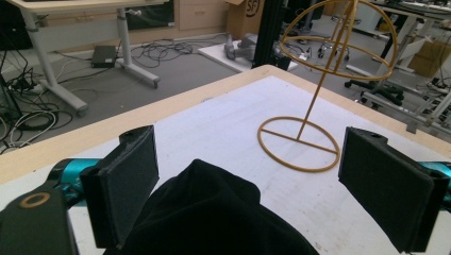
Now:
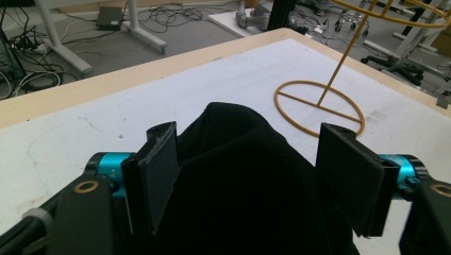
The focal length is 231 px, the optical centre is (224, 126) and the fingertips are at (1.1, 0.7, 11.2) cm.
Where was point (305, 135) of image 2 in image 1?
[287, 169]
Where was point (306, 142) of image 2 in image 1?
[288, 176]
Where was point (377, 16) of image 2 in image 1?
[331, 73]
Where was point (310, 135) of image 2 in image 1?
[291, 169]
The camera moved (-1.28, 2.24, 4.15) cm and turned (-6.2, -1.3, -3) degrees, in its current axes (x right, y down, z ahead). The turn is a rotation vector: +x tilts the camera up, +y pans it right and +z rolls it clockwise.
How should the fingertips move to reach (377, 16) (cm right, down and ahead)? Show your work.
Match in image 1: (331, 73)
Lens distortion: small
Without the rotation = (331, 73) rotated by (6.2, 1.3, 3) degrees = (344, 51)
Shift in y = 51 - 16 = 35 px
Pixels from centre = 51 - 126 = -75 px
Depth = (focal length × move down - pixels from centre × move ahead) / shift = (231 × 2.24 - (-75) × 4.15) / 35 = (517.44 - (-311.25)) / 35 = 828.69 / 35 = 23.7 cm
Right of the camera ≈ 15.8 cm
Down from the camera ≈ -11.5 cm
Offset = (right, down, depth) - fingertips = (15.8, -11.5, 23.7) - (1.1, 0.7, 11.2) = (14.7, -12.2, 12.5) cm
Would closing now pinch that exact spot? no
